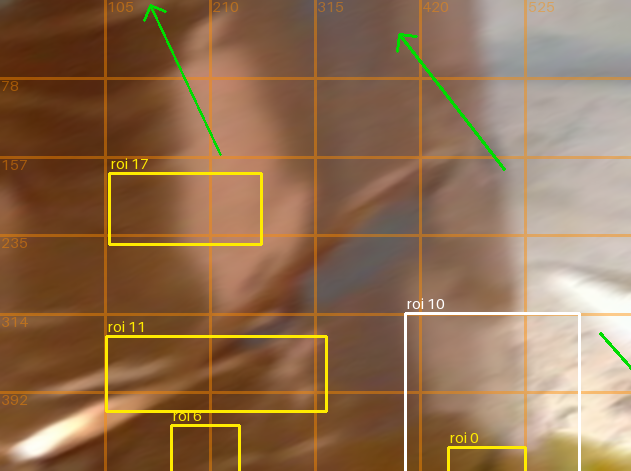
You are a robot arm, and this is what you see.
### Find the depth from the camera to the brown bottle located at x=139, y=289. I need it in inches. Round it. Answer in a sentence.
The brown bottle located at x=139, y=289 lies at roughly 2 inches from the camera.

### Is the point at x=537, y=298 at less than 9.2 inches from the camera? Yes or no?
Yes

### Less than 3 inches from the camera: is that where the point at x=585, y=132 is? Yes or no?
No

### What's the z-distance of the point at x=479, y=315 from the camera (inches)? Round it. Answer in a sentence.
From the lens, the point at x=479, y=315 is about 3 inches away.

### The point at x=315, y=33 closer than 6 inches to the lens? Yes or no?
Yes

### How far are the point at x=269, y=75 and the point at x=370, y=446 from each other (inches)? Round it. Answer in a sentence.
Measured point to point, the point at x=269, y=75 and the point at x=370, y=446 are 1 inch apart.

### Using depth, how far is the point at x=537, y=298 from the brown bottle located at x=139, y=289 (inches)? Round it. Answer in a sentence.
The distance from the point at x=537, y=298 to the brown bottle located at x=139, y=289 is 3 inches.

